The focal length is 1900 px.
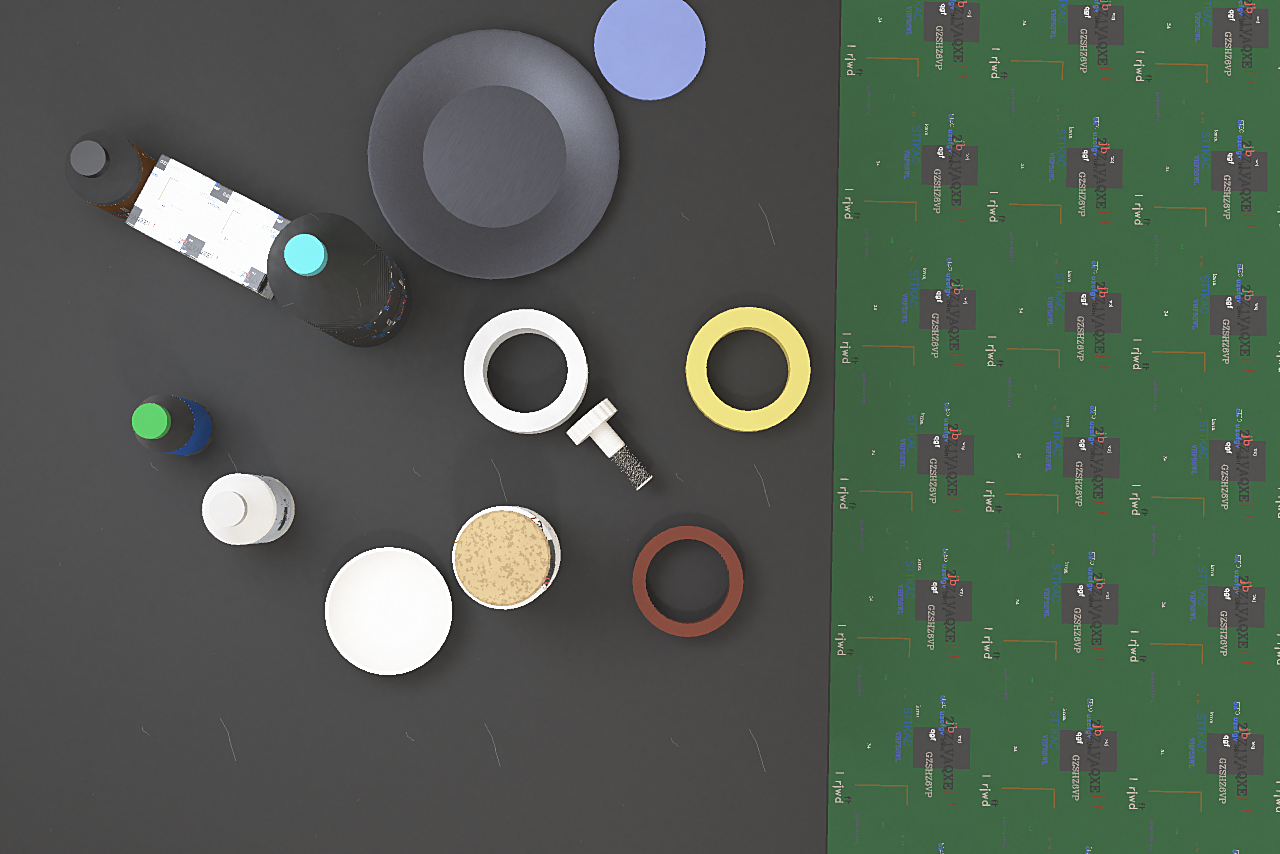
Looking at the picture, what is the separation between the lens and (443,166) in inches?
68.62

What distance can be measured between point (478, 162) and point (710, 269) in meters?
0.234

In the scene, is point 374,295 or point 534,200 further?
point 534,200

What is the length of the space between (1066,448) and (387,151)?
4.221ft

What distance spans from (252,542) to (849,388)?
1222 millimetres

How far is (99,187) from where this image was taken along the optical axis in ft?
5.377

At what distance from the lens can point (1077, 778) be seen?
265.5 cm

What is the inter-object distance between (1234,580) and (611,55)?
1377mm

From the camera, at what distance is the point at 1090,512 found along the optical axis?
267.2 cm

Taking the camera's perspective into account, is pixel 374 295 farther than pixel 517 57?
No

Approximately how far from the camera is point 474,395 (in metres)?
1.689

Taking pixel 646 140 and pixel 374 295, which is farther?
pixel 646 140

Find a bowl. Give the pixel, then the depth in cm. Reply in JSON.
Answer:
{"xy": [388, 611], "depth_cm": 172.5}

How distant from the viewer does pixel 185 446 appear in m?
1.662

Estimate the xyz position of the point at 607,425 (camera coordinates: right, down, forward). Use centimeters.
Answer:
(-2.9, -0.1, 170.7)

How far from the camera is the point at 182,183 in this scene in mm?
1674

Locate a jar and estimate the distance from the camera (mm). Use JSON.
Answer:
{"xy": [506, 556], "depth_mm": 1602}

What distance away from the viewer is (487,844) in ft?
5.641

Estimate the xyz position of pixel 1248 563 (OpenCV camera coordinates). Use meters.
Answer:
(0.854, 0.192, 2.668)
